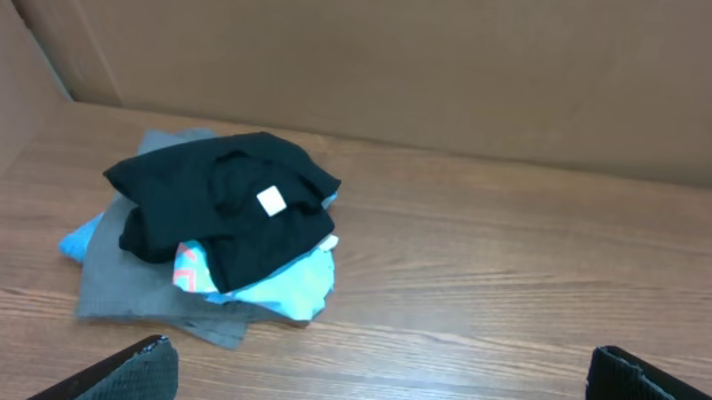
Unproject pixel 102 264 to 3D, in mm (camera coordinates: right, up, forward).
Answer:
(-324, -83, 577)

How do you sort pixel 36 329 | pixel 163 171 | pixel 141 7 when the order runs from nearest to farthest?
pixel 163 171, pixel 36 329, pixel 141 7

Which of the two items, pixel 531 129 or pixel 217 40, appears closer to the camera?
pixel 217 40

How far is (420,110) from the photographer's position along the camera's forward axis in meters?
0.768

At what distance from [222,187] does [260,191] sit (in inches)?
1.88

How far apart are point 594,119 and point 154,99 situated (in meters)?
0.805

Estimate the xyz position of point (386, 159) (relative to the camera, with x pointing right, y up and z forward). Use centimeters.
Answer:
(5.9, 7.6, 83.2)

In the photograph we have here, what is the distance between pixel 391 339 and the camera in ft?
2.028

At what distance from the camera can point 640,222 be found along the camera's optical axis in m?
0.796

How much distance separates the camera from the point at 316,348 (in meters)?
0.601

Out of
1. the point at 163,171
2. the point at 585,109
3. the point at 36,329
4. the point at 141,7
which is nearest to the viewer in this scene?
the point at 163,171

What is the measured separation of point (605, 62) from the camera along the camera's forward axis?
0.639 metres

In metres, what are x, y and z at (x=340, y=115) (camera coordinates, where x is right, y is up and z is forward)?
(-0.027, 0.155, 0.807)

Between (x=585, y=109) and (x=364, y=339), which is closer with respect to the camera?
(x=364, y=339)

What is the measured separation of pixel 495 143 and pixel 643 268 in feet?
1.132

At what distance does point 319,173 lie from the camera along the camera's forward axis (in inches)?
25.55

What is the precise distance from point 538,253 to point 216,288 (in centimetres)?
52.7

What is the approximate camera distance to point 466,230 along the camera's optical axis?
2.451 ft

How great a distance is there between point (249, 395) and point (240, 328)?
8.8 centimetres

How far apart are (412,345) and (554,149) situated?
48.1 centimetres

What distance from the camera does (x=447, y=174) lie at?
32.43 inches

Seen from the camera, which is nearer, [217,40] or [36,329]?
[36,329]

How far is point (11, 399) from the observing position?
0.536 metres
